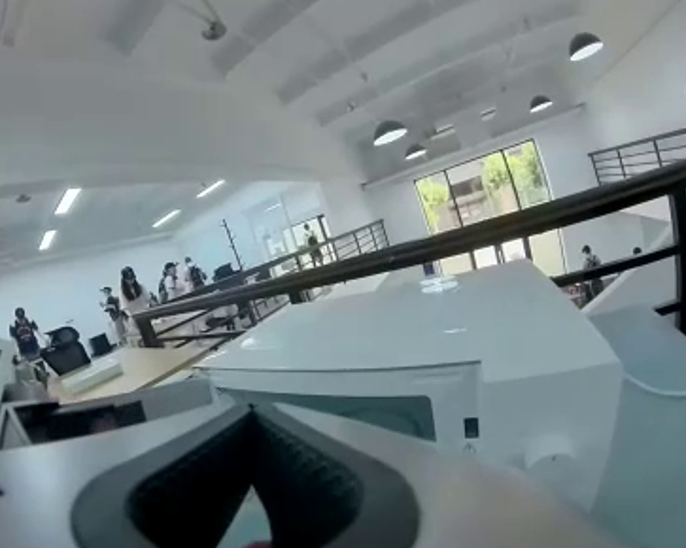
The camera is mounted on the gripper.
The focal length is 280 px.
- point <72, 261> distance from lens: 3.51 m
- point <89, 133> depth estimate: 1.60 m
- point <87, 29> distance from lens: 1.40 m
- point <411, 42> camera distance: 3.95 m
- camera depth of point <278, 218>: 5.16 m
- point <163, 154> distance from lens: 2.30 m
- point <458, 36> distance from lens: 4.03 m
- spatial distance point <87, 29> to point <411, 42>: 4.49 m
